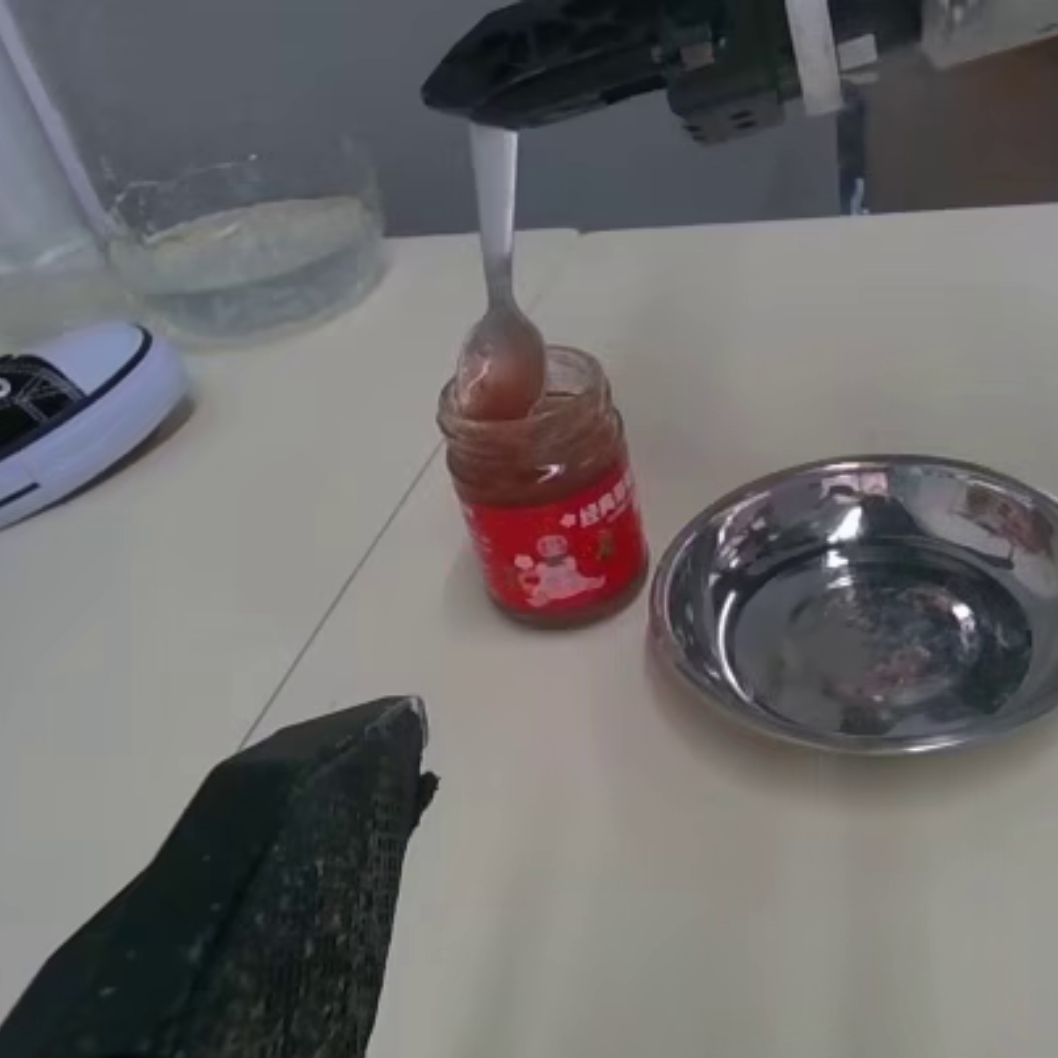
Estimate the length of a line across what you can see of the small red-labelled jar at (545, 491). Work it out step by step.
True size ≈ 5.4 cm
Endpoints: (465, 518), (627, 465)
Size in the image = √((627 − 465)² + (518 − 465)²) = 170 px
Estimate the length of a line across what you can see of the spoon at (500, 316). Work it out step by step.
True size ≈ 7.9 cm
Endpoints: (500, 129), (500, 418)
Size in the image = 418 − 129 = 289 px
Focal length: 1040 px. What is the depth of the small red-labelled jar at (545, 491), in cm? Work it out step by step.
Depth = focal length × true size ÷ size in the image = 1040 × 5.4 ÷ 170 = 33.0 cm
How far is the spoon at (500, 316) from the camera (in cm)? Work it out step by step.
Depth = focal length × true size ÷ size in the image = 1040 × 7.9 ÷ 289 = 28.4 cm
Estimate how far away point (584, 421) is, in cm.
31.2
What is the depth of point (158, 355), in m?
0.489
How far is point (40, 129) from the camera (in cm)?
60.8
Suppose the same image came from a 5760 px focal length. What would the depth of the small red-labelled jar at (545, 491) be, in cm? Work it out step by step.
Depth = focal length × true size ÷ size in the image = 5760 × 5.4 ÷ 170 = 183.0 cm
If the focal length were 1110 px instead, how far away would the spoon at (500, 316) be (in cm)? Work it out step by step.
Depth = focal length × true size ÷ size in the image = 1110 × 7.9 ÷ 289 = 30.3 cm
